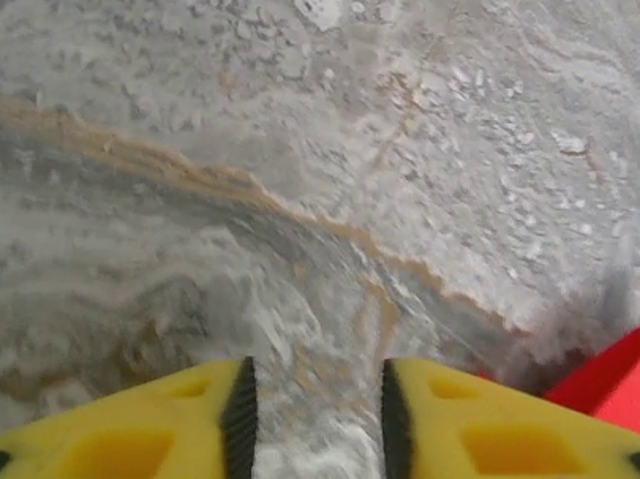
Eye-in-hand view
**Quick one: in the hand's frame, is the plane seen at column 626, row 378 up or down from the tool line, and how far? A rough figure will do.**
down: 4 centimetres

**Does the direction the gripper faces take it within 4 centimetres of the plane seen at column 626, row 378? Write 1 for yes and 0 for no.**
0

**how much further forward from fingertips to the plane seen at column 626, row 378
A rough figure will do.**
about 4 centimetres

